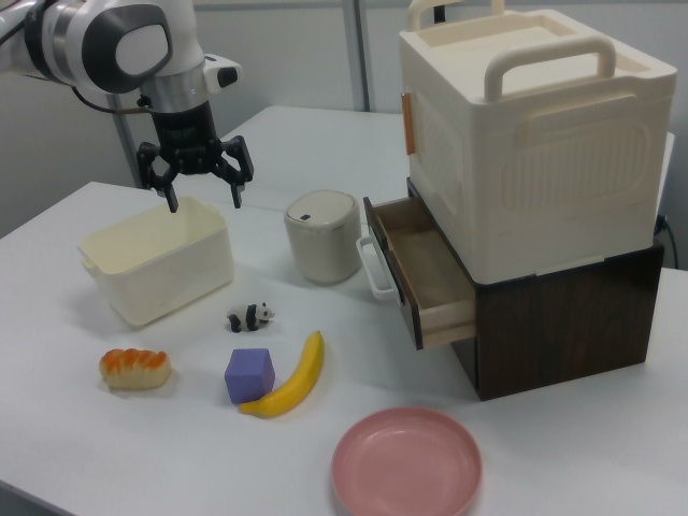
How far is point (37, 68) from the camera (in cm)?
71.9
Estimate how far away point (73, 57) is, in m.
0.672
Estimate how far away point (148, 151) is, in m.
0.877
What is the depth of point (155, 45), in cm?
70.8
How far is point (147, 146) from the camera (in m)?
0.882
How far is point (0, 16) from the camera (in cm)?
69.7
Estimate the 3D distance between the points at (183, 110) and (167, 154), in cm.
8.3
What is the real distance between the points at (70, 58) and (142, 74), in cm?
7.2
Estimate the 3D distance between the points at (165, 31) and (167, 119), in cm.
12.5
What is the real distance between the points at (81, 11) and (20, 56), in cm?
9.9
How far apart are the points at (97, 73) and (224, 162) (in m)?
0.248
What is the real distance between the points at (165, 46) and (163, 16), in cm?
3.5
